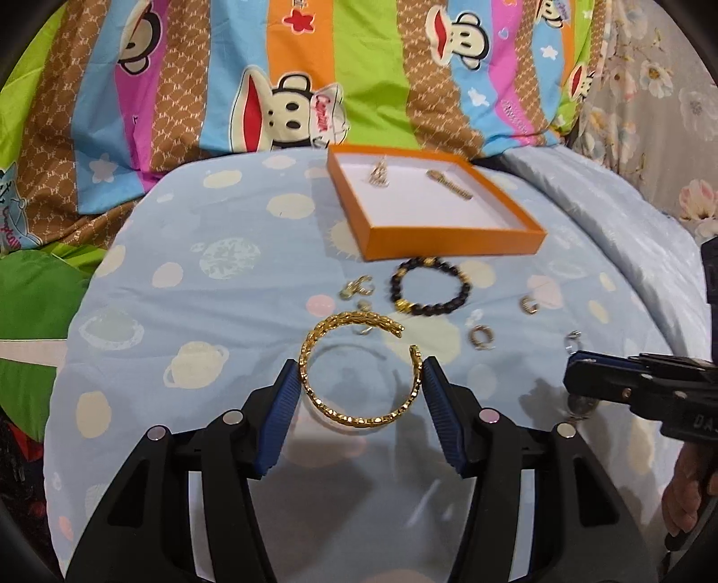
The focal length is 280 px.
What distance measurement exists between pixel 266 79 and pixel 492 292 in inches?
17.92

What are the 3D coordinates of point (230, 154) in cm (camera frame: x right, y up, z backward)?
(-21.7, 23.3, -39.2)

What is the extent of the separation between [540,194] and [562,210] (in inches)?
2.11

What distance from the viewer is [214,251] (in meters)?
0.208

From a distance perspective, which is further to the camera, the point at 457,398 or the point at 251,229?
the point at 251,229

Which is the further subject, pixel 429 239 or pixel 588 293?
pixel 588 293

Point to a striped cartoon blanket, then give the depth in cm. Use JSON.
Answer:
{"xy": [292, 90], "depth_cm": 37.7}

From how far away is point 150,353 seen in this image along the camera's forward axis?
0.140 metres

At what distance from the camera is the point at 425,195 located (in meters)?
0.318

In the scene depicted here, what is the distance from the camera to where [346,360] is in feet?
0.525

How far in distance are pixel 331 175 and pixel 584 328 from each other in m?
0.324

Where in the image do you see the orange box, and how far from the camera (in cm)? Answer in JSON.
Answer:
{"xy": [449, 245], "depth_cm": 22.4}

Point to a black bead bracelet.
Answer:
[431,311]

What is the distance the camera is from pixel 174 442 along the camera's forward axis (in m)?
0.064

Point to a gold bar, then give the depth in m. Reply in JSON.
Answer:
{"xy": [449, 184], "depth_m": 0.348}

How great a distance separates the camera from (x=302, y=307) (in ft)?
0.597

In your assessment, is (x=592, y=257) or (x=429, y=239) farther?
(x=592, y=257)

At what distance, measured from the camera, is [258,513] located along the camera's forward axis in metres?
0.095

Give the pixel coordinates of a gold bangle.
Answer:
(359, 419)

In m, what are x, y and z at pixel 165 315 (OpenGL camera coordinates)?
(-0.136, -0.017, -0.161)

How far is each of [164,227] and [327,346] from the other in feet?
0.692

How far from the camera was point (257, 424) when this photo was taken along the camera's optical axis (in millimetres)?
75

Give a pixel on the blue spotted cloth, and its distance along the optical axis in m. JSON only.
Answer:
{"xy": [202, 314], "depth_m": 0.167}
